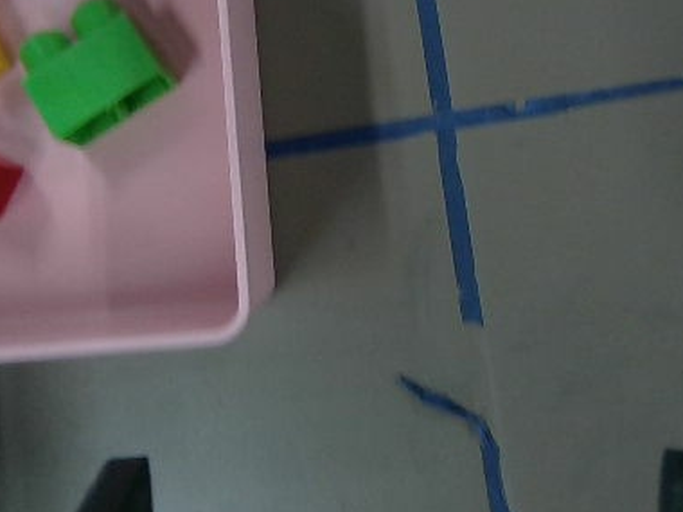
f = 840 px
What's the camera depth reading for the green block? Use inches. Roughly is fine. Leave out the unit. 16
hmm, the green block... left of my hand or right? left
